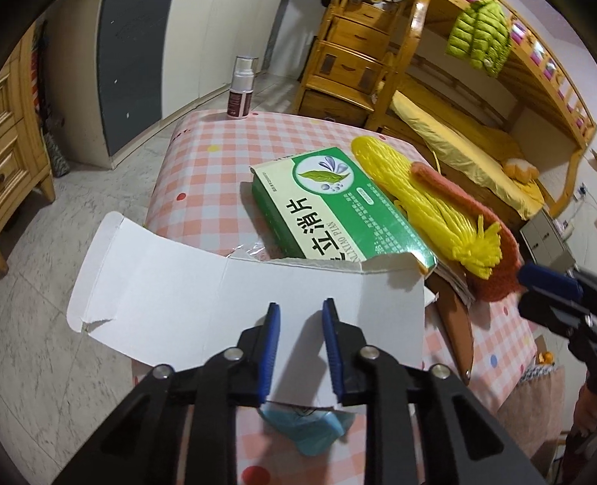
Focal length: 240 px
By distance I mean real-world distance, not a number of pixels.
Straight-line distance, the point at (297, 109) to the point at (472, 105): 2.29 m.
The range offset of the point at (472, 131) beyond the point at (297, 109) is 0.45 m.
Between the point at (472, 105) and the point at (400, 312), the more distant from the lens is the point at (472, 105).
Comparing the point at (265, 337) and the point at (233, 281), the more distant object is the point at (233, 281).
